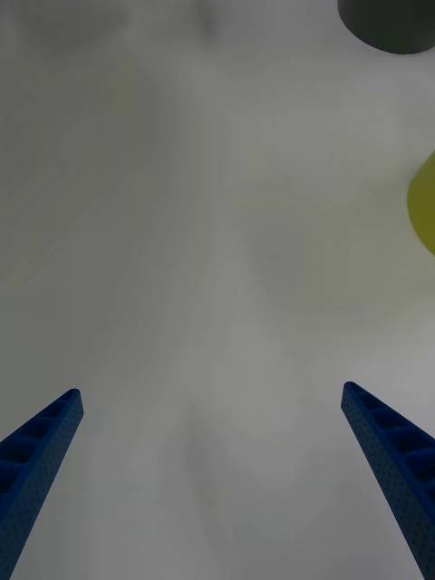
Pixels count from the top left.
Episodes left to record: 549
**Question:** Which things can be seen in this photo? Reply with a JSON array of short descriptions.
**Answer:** ["pale grey surface", "two blue gripper fingers", "yellow rounded object", "dark grey rounded object"]

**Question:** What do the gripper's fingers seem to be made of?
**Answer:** They seem to be made of plastic or a rubbery material.

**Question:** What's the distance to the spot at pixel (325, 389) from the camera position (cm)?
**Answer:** approximately 32.4 centimeters

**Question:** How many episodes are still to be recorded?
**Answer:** 549 episodes

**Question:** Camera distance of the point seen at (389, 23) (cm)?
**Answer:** approximately 43.8 centimeters

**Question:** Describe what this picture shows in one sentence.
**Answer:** Two blue gripper fingers reach over a mostly empty, pale, slightly shiny surface, with a yellow rounded object and a dark one partly in view on the right.

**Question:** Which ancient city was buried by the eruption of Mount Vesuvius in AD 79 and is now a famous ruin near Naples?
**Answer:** The city was Pompeii.

